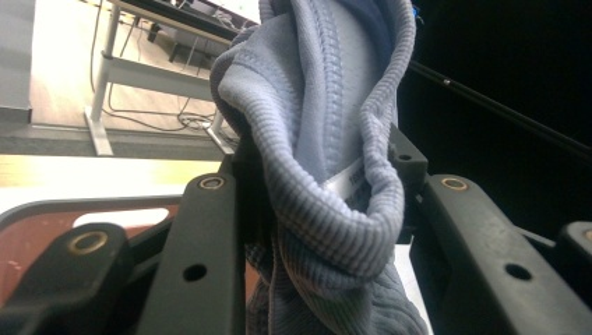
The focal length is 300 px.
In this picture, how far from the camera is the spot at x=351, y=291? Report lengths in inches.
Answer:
About 3.0 inches
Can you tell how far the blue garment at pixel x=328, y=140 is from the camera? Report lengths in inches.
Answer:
About 3.4 inches
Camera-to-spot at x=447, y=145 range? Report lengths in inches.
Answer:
About 50.8 inches
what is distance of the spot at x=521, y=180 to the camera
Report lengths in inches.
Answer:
About 44.4 inches
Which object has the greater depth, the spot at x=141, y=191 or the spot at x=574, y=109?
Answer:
The spot at x=574, y=109
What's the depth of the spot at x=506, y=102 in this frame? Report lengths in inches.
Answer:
About 45.6 inches
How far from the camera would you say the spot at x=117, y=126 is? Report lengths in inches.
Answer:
About 72.0 inches
